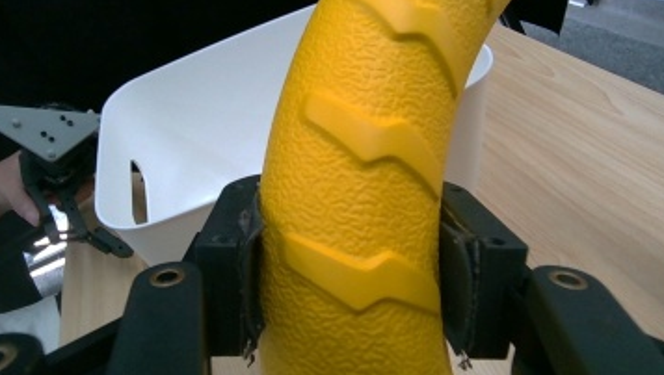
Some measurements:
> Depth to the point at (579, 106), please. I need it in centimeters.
Roughly 41.3 centimeters.
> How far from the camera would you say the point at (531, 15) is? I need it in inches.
Roughly 52.1 inches.
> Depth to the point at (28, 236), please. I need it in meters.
Roughly 0.505 meters.
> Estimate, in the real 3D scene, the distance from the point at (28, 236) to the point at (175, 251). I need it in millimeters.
Roughly 409 millimeters.
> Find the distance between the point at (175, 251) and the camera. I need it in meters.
Roughly 0.235 meters.
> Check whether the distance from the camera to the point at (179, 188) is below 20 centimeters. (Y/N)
N.
